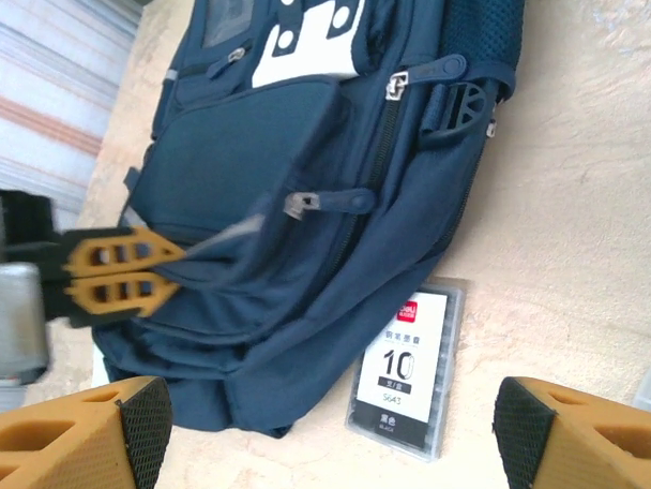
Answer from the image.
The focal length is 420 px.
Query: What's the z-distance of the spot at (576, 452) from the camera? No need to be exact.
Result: Around 6 cm.
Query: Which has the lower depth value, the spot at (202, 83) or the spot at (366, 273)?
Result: Closer: the spot at (366, 273)
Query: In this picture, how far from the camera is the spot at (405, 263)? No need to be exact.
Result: I'd estimate 22 cm.
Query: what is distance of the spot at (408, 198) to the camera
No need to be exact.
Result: I'd say 21 cm.
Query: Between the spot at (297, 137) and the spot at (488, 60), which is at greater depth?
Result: The spot at (297, 137), it's more distant.
